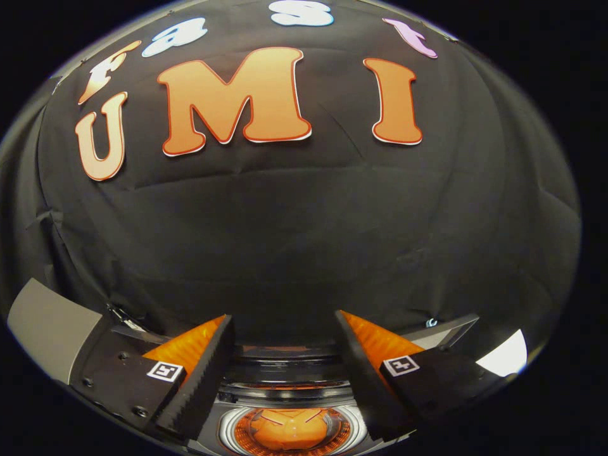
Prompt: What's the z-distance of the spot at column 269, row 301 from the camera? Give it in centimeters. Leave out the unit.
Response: 66.4

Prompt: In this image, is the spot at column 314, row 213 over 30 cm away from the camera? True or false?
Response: True.

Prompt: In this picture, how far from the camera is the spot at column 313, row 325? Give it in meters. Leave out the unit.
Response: 0.755

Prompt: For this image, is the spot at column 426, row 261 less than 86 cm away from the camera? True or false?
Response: True.

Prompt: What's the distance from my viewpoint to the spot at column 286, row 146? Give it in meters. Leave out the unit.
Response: 0.446

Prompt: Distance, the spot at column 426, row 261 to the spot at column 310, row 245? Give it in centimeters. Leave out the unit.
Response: 46.7

